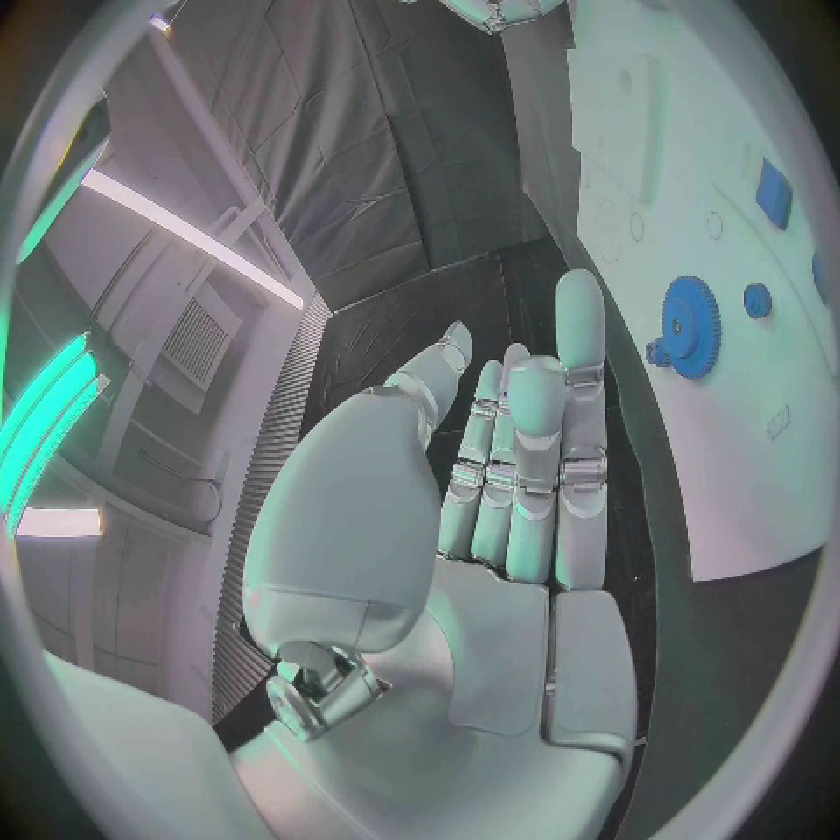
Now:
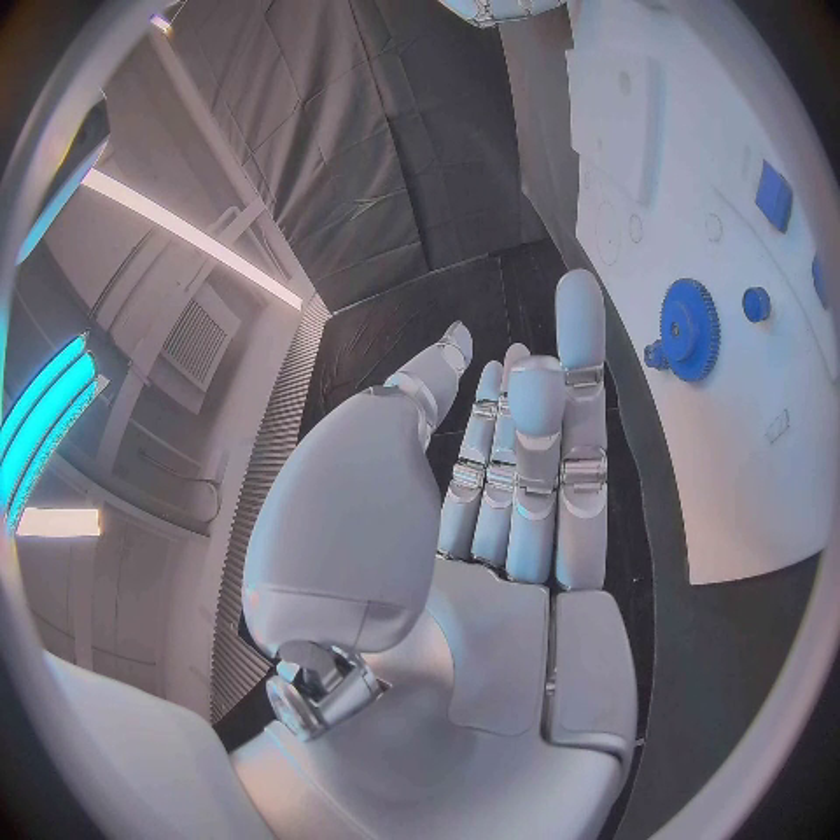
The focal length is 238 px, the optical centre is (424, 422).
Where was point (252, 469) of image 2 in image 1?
[254, 469]
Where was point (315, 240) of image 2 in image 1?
[316, 240]
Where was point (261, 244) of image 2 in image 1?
[261, 243]
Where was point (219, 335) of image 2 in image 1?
[220, 335]
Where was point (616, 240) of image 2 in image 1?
[618, 238]
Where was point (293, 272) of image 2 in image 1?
[293, 271]
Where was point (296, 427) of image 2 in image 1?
[296, 427]
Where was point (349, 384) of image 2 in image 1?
[349, 383]
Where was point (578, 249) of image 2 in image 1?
[579, 247]
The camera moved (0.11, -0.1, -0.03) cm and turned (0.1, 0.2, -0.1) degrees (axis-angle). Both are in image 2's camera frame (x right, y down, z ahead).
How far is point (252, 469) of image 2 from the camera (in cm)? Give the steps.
Same point in image 1: (254, 469)
Lens distortion: too large to triangulate
Depth ≈ 117.3 cm
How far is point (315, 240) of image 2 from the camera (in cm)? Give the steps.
Same point in image 1: (316, 240)
Lens distortion: too large to triangulate
Depth ≈ 113.1 cm
